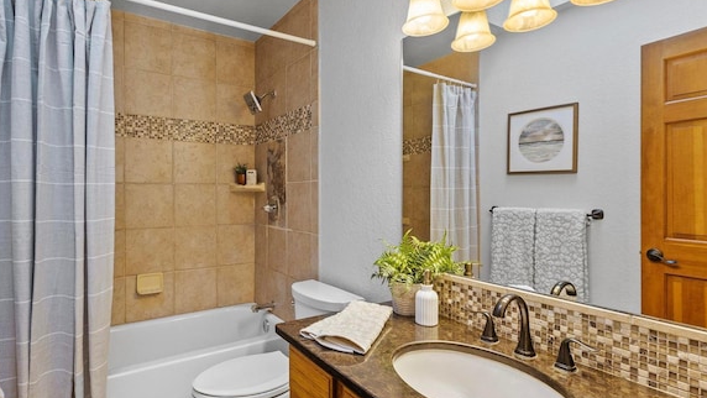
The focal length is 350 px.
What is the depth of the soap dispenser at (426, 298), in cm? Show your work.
Edge pixels: (427, 270), (427, 327)
Physical size ≈ 18.5 cm
Apparent size = 327 - 270 = 57 px
Depth = focal length · physical size / apparent size = 350 · 18.5 / 57 = 113.6 cm
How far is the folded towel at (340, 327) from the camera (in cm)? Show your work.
Edge pixels: (301, 329), (374, 343)
Physical size ≈ 22.2 cm
Apparent size = √((374 - 301)² + (343 - 329)²) = 74 px
Depth = focal length · physical size / apparent size = 350 · 22.2 / 74 = 105.0 cm
